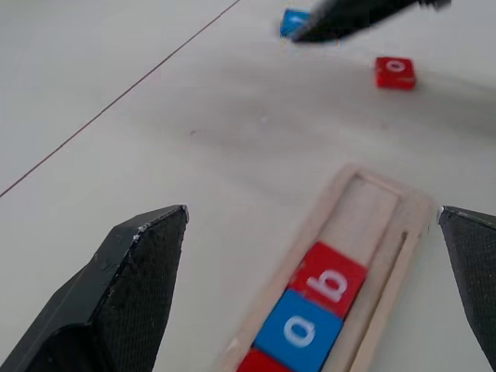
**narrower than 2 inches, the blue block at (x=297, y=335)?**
yes

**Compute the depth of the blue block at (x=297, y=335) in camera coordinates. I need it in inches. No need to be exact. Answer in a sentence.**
Judging by eye, the blue block at (x=297, y=335) is 6 inches from the camera.

